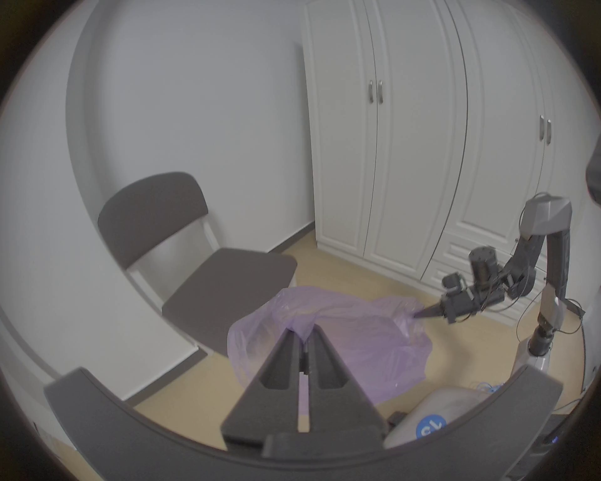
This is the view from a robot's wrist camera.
(1) The spot at pixel column 222, row 106 to the spot at pixel column 433, row 249, how far, in cm? Answer in JSON.
Solution: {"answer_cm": 130.7}
(2) Find the depth of the spot at pixel column 398, row 222. Measure in cm. Answer in JSON.
Solution: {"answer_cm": 78.8}
(3) Kindly provide the distance between the spot at pixel column 197, row 238 and the spot at pixel column 398, row 222. Measure in cm. Answer in JSON.
Solution: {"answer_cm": 106.7}
